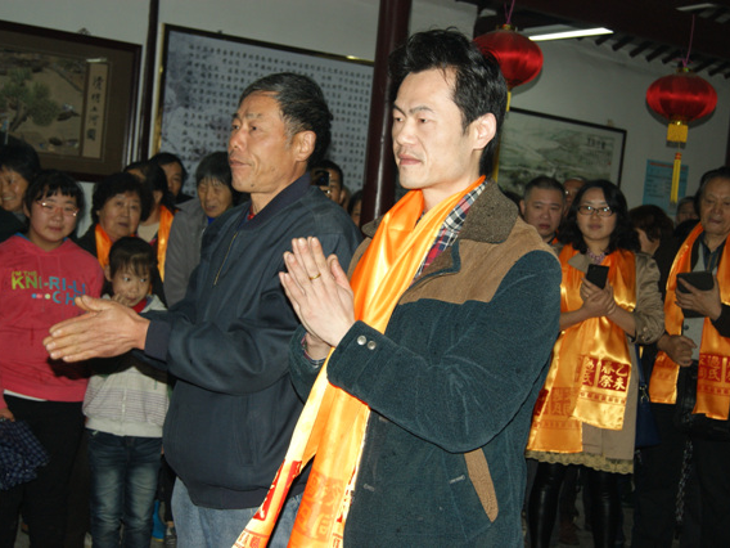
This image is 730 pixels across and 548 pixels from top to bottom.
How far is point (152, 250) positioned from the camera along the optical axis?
2935mm

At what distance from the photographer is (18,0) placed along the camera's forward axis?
15.1 ft

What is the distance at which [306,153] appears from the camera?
74.5 inches

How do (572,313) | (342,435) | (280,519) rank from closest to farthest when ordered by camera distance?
(342,435) → (280,519) → (572,313)

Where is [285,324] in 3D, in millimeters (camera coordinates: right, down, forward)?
(-164, 106, 1642)

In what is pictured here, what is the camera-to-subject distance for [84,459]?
307cm

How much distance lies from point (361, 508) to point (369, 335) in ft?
1.00

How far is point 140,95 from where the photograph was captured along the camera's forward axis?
5.07 metres

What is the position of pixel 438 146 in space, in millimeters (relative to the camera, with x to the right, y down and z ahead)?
(124, -214, 1319)

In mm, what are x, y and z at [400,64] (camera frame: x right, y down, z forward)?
(63, -371, 1403)

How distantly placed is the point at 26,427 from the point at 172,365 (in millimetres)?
1305

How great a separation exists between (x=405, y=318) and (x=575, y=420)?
2114mm

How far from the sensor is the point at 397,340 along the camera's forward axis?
4.12 feet

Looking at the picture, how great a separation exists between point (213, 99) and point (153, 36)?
544 millimetres

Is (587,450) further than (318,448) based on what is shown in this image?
Yes

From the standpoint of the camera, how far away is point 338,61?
5.78m

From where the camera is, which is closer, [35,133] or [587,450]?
[587,450]

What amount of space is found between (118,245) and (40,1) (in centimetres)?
252

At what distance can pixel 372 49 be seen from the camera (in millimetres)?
5957

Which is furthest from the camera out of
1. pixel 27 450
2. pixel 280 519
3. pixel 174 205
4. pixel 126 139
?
pixel 126 139

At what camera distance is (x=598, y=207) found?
3.27 m

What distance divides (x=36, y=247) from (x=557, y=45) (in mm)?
5651

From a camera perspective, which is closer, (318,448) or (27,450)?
(318,448)
